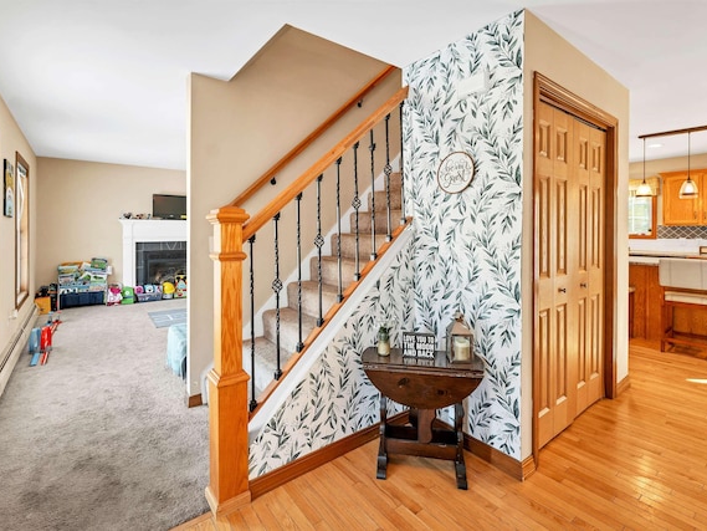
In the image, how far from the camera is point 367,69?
12.1 feet

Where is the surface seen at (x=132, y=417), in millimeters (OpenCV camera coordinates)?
(-1525, 1043, 2644)

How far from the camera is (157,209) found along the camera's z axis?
716 cm

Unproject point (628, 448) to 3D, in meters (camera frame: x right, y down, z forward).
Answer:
(1.58, 1.05, 2.26)

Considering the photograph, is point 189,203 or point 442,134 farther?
point 189,203

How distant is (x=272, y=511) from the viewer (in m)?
1.74

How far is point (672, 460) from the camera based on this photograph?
2146 millimetres

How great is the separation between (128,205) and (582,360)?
726 centimetres

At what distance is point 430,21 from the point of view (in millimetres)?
2021

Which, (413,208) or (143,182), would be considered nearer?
(413,208)

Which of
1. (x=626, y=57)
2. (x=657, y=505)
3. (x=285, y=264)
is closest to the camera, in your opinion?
(x=657, y=505)

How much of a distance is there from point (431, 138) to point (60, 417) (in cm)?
309

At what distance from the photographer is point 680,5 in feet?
6.34

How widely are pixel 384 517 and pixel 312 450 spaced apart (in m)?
0.51

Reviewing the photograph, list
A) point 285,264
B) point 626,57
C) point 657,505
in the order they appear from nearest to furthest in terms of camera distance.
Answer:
point 657,505 < point 626,57 < point 285,264

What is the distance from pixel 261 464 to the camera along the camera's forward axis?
6.11ft

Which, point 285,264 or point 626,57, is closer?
point 626,57

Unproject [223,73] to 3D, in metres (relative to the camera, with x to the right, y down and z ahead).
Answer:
(-0.95, -1.38, 2.79)

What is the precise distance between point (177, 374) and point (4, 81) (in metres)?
2.80

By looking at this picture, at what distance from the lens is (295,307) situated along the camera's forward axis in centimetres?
303

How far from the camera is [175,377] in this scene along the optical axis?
132 inches

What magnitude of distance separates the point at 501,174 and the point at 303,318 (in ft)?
5.09

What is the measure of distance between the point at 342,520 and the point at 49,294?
21.3 ft
